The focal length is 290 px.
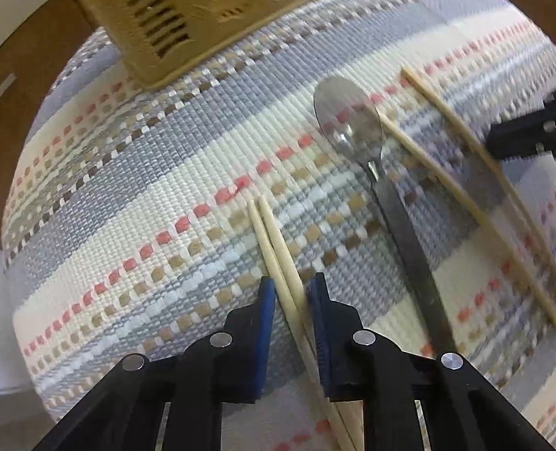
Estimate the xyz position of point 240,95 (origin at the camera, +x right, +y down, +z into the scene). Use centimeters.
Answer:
(-2.3, -7.7, 15.7)

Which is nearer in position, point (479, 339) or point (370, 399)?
point (370, 399)

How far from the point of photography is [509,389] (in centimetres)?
10.6

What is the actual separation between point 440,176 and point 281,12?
0.521ft

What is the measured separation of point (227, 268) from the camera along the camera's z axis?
0.447ft

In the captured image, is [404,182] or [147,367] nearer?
[147,367]

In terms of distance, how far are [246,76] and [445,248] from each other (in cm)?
15.2

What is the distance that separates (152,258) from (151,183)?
0.042 m

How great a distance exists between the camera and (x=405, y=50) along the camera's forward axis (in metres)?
0.156

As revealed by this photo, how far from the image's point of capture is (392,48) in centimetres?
15.7

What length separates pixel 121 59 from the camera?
0.177 metres

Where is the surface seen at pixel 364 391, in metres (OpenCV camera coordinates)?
(0.023, 0.045, 0.065)

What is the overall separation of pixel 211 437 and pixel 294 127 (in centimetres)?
14.4

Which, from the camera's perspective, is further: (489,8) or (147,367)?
(489,8)

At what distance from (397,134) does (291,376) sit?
138 millimetres

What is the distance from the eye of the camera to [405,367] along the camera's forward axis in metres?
0.066

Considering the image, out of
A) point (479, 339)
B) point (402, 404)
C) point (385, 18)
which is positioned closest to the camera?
point (402, 404)

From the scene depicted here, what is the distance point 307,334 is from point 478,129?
0.518 feet

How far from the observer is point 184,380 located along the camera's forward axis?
2.48 inches

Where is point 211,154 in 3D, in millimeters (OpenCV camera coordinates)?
(-36, -39, 150)

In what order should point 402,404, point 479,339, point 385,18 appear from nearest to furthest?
point 402,404
point 479,339
point 385,18

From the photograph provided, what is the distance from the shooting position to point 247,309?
0.325 ft

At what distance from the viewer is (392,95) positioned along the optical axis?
14.9 centimetres
